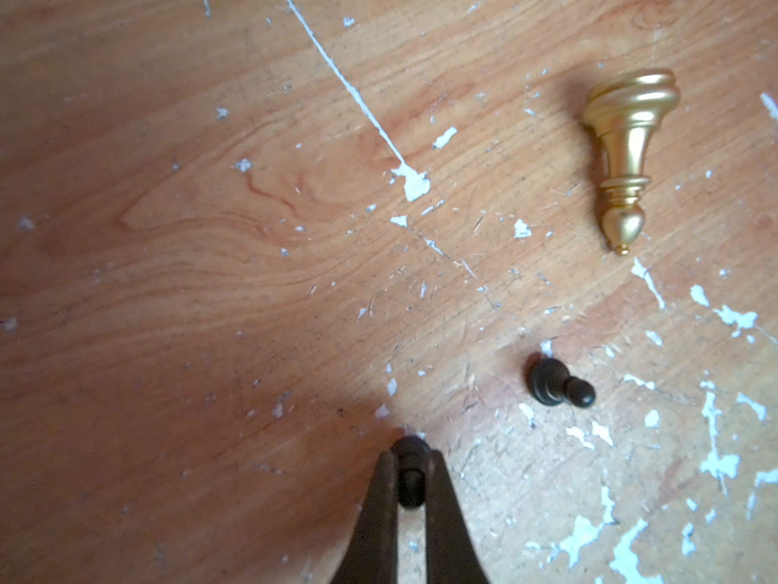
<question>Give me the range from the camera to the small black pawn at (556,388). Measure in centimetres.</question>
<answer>11.0</answer>
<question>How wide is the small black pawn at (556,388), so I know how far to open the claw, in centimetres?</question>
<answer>1.3</answer>
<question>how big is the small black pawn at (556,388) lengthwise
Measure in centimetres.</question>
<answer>2.1</answer>
